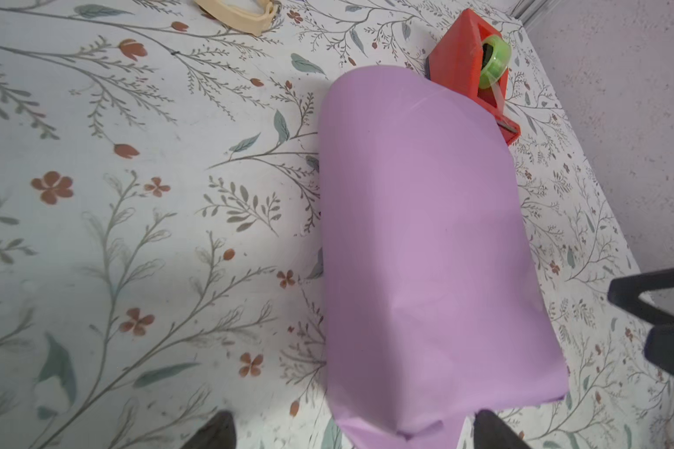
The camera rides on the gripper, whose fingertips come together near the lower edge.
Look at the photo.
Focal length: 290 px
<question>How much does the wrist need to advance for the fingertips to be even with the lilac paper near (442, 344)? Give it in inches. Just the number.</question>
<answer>1.9</answer>
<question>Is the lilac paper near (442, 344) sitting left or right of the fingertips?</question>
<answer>right</answer>
